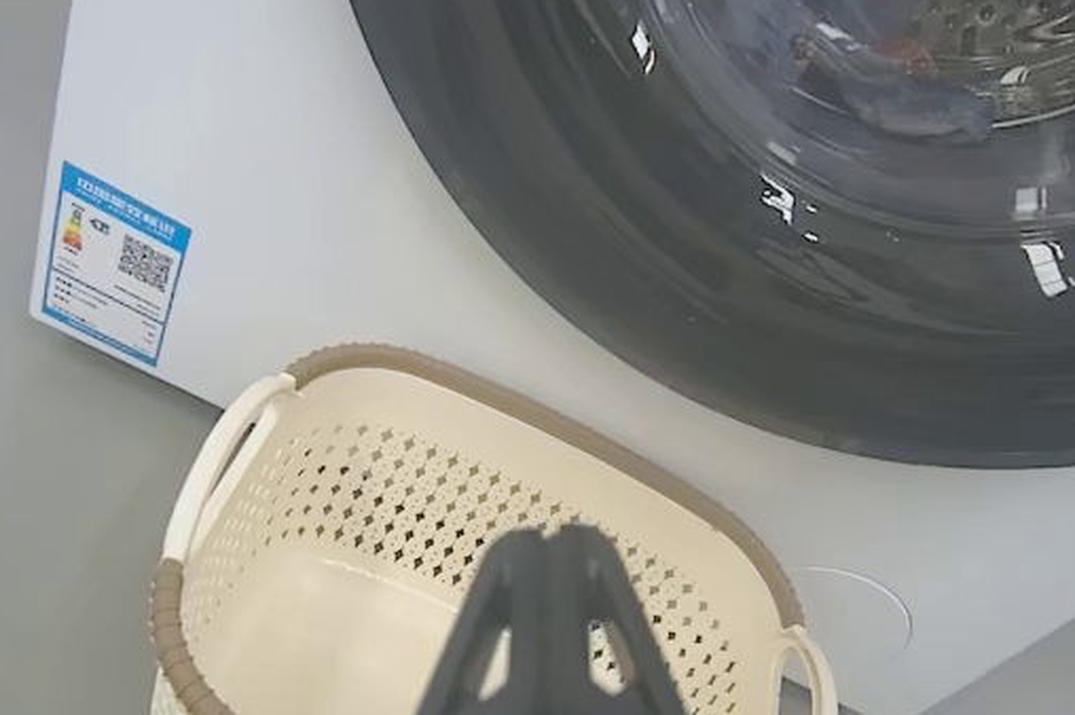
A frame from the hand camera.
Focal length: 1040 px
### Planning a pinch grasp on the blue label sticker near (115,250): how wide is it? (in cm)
approx. 7.0cm

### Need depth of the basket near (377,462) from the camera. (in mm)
approx. 560mm

